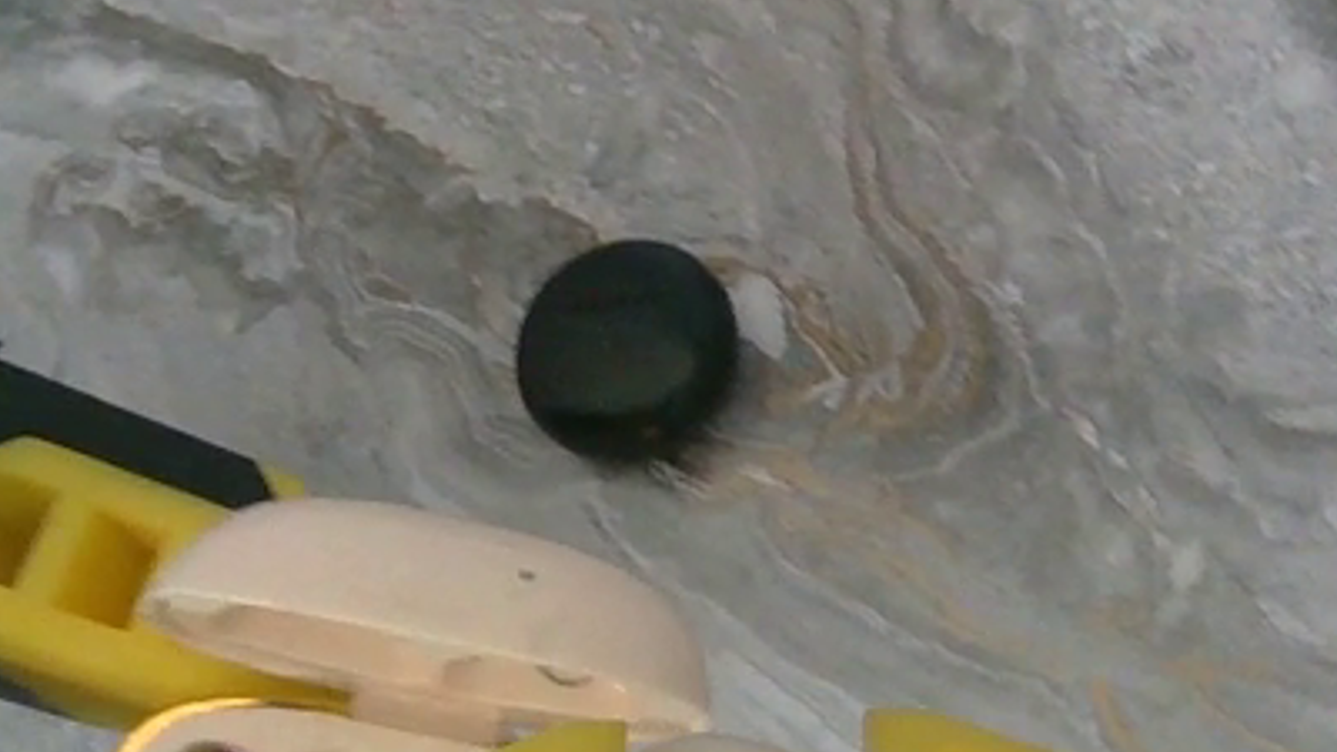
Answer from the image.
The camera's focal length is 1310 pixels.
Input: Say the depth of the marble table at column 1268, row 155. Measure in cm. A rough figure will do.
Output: That's 27 cm.
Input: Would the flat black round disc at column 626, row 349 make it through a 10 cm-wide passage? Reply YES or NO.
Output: YES
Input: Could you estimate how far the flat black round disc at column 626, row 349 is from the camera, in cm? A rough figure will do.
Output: I'd say 27 cm.
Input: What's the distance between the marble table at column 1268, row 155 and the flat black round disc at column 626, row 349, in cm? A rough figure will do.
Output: Estimated: 14 cm.
